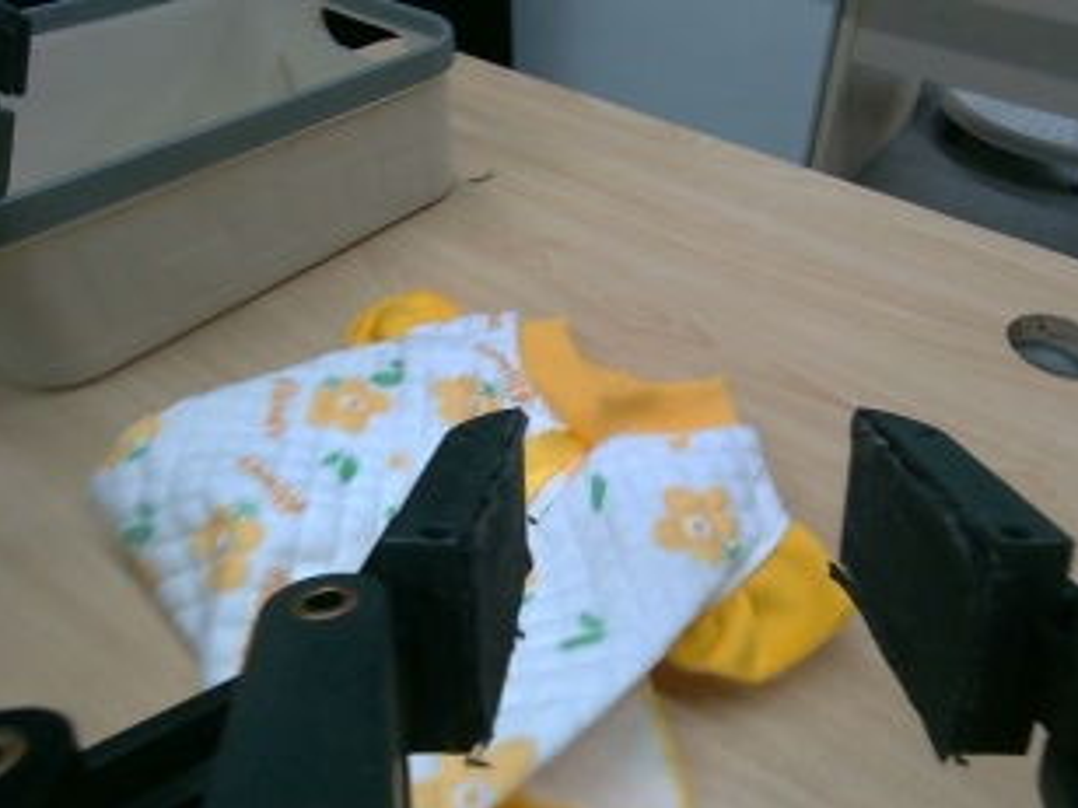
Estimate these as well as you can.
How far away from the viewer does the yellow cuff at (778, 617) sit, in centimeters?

23.8 cm

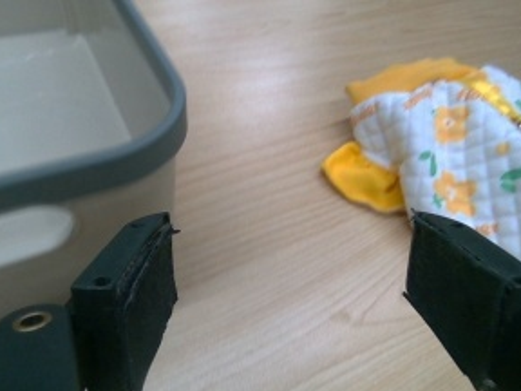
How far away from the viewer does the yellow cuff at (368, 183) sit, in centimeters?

24.9 cm

